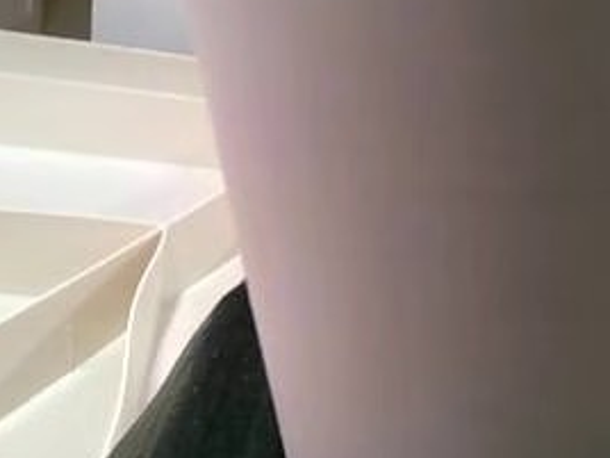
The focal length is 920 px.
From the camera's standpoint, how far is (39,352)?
0.284 m

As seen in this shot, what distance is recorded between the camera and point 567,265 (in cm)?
5.1

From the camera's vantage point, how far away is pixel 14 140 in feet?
1.330

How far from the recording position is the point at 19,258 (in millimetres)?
321

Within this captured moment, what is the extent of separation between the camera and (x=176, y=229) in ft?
1.103

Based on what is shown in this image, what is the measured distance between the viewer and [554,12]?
4.4cm

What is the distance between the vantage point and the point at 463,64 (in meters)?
0.047

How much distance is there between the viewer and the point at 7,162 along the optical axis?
1.283 feet
